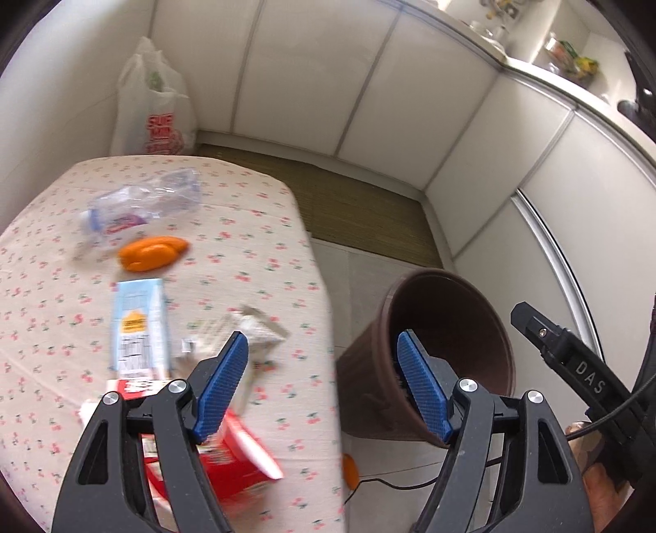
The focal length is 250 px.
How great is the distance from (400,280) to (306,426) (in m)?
0.206

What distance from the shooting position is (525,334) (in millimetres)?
119

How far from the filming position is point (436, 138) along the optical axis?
30.03 inches

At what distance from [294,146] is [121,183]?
0.675 m

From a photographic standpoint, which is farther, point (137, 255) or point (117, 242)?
point (117, 242)

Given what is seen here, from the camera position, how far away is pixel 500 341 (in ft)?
1.065

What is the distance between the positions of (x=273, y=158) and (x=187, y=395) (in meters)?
0.961

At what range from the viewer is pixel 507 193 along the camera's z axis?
0.523 m

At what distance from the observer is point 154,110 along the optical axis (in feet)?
1.655

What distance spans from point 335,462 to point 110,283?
1.005 ft

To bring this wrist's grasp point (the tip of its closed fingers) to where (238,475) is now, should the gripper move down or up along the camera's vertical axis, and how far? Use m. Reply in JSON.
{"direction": "down", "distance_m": 0.086}

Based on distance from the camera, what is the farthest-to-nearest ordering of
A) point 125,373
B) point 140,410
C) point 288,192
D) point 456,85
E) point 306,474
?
point 456,85 → point 288,192 → point 306,474 → point 125,373 → point 140,410

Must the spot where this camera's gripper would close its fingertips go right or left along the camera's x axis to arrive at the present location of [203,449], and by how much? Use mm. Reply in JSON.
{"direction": "left", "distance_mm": 68}

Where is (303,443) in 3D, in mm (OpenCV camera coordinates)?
(-18, 158, 194)

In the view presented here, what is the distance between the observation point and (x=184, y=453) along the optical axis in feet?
0.148

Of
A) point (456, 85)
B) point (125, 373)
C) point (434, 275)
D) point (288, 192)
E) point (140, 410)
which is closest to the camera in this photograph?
point (140, 410)

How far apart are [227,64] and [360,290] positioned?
2.705 feet

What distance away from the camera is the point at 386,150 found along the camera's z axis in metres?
0.835

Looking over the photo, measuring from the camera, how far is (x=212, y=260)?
0.277m

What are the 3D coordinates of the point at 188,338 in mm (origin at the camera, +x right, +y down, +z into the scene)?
(-126, 62, 208)

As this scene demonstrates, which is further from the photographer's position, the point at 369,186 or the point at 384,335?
the point at 369,186

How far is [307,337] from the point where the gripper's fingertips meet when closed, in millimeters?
137

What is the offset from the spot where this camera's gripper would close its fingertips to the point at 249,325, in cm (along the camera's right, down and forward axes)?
(-6.5, 1.3, 8.6)

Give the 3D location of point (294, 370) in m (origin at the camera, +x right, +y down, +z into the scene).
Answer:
(-0.028, 0.097, 0.236)

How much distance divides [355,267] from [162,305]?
0.557 m

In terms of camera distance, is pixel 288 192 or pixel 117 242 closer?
pixel 117 242

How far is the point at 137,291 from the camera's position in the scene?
0.192 meters
